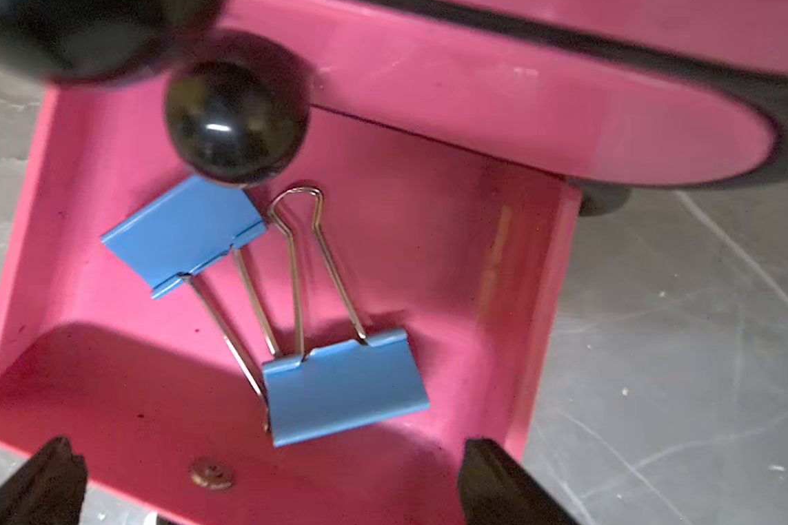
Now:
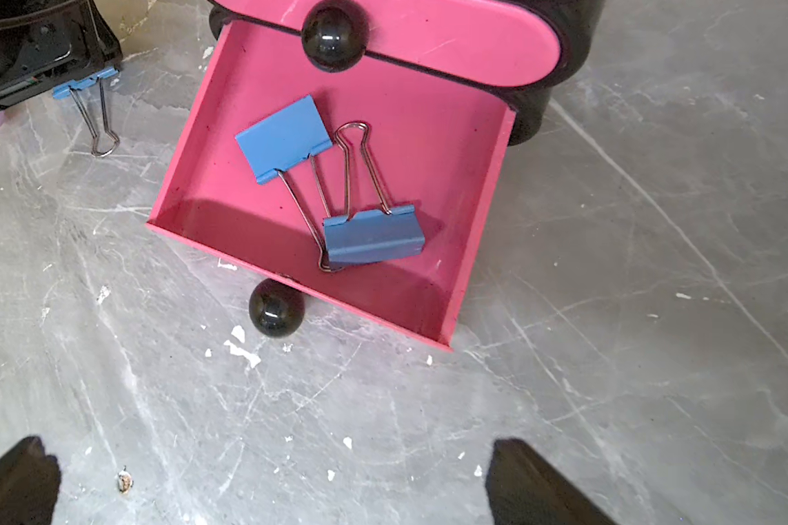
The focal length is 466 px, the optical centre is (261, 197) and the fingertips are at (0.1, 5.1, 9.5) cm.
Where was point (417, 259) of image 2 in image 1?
[416, 415]
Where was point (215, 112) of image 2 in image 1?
[70, 189]
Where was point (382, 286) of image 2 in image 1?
[362, 456]
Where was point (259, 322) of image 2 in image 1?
out of view
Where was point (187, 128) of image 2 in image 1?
[21, 224]
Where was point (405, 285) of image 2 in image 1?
[396, 453]
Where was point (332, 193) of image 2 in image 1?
[274, 307]
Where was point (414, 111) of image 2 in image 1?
[397, 166]
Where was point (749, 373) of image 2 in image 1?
out of view
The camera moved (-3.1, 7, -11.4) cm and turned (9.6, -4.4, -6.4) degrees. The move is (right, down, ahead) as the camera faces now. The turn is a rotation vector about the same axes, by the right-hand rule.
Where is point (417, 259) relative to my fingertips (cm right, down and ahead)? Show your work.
Match in image 1: (416, 415)
Lens distortion: small
With the camera's turn undone = (416, 415) rotated by (-9.6, 4.4, 6.4) degrees = (442, 549)
Disparity in y = 549 − 259 = 290 px
Pixels from centre = 549 − 197 = 352 px
Depth = (focal length × move down − pixels from centre × move ahead) / disparity = (466 × 7 − 352 × (-11.4)) / 290 = (3262 − (-4012.8)) / 290 = 7274.8 / 290 = 25.1 cm
Right of the camera ≈ 8.4 cm
Down from the camera ≈ 3.1 cm
Offset = (right, down, depth) − fingertips = (8.4, 3.1, 25.1) − (0.1, 5.1, 9.5) = (8.3, -2.0, 15.6) cm
Between the fingers? no
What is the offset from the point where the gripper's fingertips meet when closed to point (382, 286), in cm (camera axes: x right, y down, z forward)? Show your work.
Match in image 1: (362, 456)
Lens distortion: small
With the camera's turn undone = (362, 456) rotated by (-9.6, 4.4, 6.4) degrees = (376, 590)
Disparity in y = 590 − 286 = 304 px
Pixels from centre = 590 − 197 = 393 px
Depth = (focal length × move down − pixels from centre × move ahead) / disparity = (466 × 7 − 393 × (-11.4)) / 304 = (3262 − (-4480.2)) / 304 = 7742.2 / 304 = 25.5 cm
Right of the camera ≈ 6.6 cm
Down from the camera ≈ 4.5 cm
Offset = (right, down, depth) − fingertips = (6.6, 4.5, 25.5) − (0.1, 5.1, 9.5) = (6.5, -0.6, 16.0) cm
Between the fingers? no
